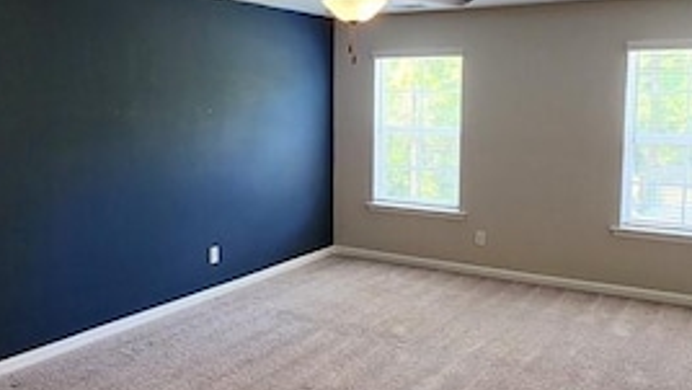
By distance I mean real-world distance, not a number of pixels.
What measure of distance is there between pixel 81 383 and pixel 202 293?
5.10ft

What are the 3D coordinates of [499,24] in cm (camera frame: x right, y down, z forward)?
(125, -140, 578)

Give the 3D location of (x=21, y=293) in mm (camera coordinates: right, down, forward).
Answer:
(-1866, 560, 3961)

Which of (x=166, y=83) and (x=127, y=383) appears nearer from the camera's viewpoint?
(x=127, y=383)

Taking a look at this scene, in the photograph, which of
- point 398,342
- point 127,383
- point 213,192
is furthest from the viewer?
point 213,192

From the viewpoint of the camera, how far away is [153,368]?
3.99m

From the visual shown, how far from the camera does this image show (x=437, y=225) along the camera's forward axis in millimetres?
6318

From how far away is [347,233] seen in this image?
680 cm

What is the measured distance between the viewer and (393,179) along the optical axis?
657cm

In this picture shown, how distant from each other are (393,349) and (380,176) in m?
2.54

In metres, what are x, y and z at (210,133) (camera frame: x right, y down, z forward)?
(-1.03, -0.47, 5.22)

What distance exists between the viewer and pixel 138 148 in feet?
15.2

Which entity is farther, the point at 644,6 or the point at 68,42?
the point at 644,6

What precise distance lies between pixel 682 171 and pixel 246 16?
352 cm

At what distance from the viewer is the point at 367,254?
669cm

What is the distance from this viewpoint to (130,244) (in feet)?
15.2

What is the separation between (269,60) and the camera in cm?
577

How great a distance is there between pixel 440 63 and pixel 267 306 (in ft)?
8.63

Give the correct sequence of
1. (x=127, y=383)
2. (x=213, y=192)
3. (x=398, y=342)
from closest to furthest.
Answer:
1. (x=127, y=383)
2. (x=398, y=342)
3. (x=213, y=192)

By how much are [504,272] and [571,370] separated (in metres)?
2.01

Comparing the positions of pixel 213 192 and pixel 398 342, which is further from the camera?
pixel 213 192

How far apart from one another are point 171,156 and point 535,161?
2.91 meters

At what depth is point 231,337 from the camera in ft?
14.8
